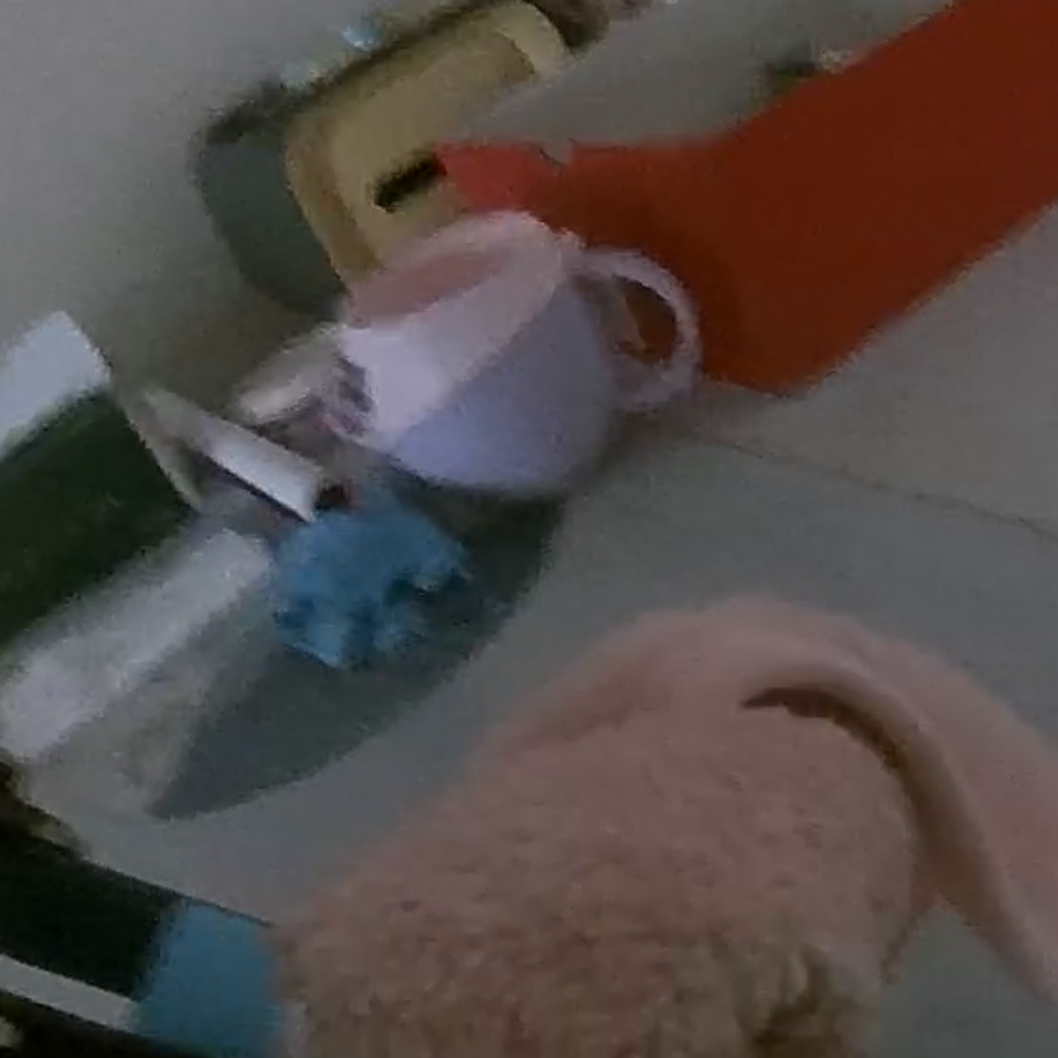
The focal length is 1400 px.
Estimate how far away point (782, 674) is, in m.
0.129
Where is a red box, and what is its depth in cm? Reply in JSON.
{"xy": [825, 128], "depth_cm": 49.2}
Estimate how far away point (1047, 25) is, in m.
0.531
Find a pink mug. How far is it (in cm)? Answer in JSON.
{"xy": [490, 358], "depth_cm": 48.2}
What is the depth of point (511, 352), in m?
0.485
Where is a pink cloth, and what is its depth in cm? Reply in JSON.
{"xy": [584, 1013], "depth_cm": 9.2}
